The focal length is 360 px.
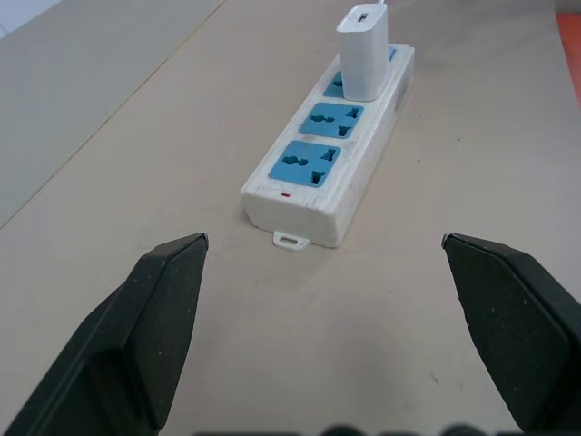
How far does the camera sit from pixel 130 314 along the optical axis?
0.206 ft

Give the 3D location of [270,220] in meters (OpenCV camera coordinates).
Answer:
(-0.012, 0.001, 0.210)

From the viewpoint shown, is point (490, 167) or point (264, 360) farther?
point (490, 167)

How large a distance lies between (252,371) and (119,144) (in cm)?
24.5

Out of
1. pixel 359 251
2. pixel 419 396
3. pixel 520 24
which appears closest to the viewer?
pixel 419 396

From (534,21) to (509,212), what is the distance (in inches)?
8.95

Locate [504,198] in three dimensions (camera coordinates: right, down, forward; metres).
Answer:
(0.124, -0.012, 0.206)

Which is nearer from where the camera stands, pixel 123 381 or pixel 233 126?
pixel 123 381

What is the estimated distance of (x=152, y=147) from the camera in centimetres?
30.6

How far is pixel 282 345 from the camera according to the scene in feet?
0.565

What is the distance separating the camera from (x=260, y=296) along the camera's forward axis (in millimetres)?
194

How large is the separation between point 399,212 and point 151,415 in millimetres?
178

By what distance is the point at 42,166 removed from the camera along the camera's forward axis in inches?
12.64

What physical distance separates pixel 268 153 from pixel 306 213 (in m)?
0.049

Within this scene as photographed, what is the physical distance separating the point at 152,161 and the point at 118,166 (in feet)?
0.104

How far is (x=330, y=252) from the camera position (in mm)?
205

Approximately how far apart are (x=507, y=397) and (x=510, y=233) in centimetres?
14.1

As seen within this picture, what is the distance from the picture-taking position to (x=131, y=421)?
6.4 cm

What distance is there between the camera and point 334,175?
0.192m

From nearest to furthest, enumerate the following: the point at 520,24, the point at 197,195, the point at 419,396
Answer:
the point at 419,396
the point at 197,195
the point at 520,24

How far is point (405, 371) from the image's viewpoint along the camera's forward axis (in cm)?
15.3

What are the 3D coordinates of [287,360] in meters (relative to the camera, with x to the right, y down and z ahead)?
(-0.001, 0.066, 0.167)
